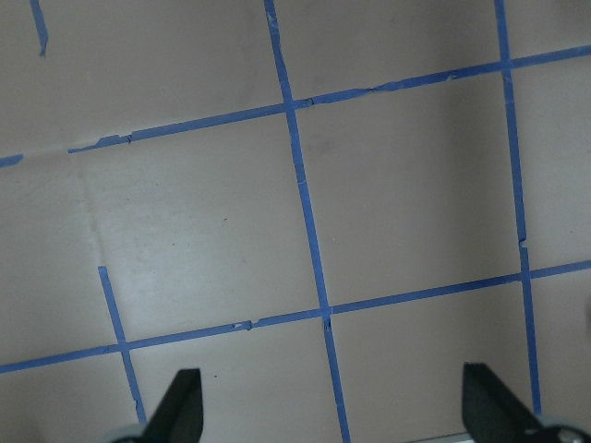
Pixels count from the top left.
Pixel <182, 418> and pixel <190, 274>: which one is nearer to the camera? Answer in JSON.
Answer:
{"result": "pixel <182, 418>"}
dist pixel <324, 373> to pixel <16, 207> (meters)? A rough figure will do. Answer in JSON.
Answer:
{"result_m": 0.41}
Work out how far pixel <364, 330> is from the camera's viewpoint. Give it in meters. A rough figure will do. Answer in JSON.
Answer:
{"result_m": 0.52}
Please tell me the depth of pixel <70, 280> as seen from the camera. Give it in meters. A rough figure will do. Answer in JSON.
Answer:
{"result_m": 0.51}
Please report the distance between the lens and pixel <69, 211>. Give it in meters. A rough figure will do. Answer in JSON.
Answer:
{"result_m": 0.49}
